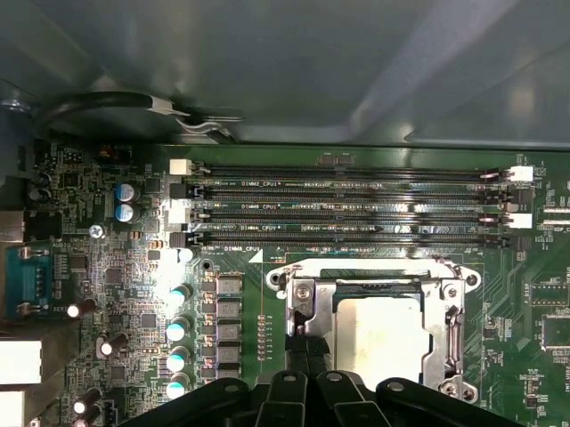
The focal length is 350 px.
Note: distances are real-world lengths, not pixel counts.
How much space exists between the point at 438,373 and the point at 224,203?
128 millimetres

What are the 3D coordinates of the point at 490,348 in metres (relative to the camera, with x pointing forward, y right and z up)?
(0.172, 0.102, -0.065)

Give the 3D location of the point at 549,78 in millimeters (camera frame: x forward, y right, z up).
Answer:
(90, 68, 36)

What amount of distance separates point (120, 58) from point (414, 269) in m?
0.145

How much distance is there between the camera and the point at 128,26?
7.5 centimetres

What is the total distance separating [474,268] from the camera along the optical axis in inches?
6.75

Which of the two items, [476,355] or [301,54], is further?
[476,355]

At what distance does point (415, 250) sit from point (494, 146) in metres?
0.062

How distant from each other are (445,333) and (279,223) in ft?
0.308

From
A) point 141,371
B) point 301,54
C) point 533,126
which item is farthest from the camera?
point 141,371

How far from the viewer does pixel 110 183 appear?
164 millimetres

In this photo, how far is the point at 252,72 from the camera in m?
0.098

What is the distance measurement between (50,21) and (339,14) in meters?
0.060

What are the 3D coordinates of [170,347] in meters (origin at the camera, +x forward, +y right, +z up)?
(0.165, -0.054, -0.061)

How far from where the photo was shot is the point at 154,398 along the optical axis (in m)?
0.165

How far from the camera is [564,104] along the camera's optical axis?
110mm

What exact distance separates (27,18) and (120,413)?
0.533ft

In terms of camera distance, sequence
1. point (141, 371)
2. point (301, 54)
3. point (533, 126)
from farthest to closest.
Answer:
point (141, 371), point (533, 126), point (301, 54)

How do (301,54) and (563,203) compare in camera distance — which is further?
(563,203)

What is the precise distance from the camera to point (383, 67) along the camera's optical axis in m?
0.091

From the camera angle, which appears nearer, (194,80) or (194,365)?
(194,80)

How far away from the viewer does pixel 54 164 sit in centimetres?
16.2

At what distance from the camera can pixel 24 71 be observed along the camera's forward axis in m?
0.091
